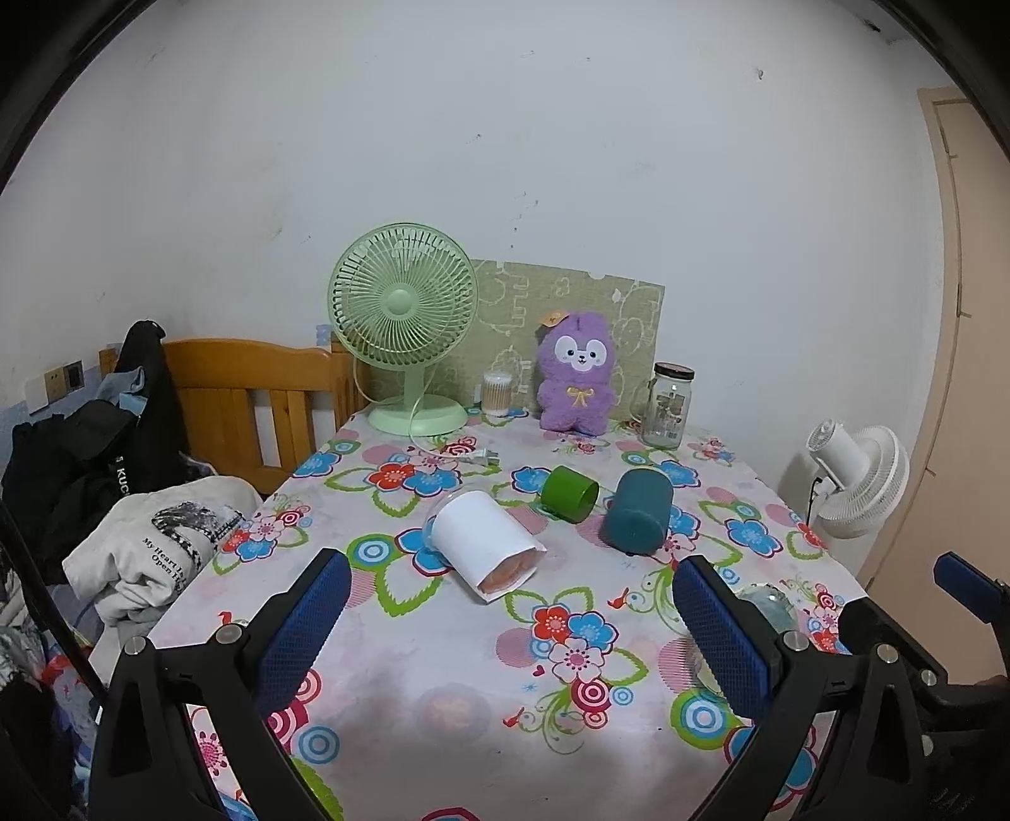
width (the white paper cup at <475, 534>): 6.3 centimeters.
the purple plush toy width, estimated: 12.4 centimeters.
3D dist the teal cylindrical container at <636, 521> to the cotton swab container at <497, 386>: 42.1 centimeters.
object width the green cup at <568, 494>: 6.2 centimeters.
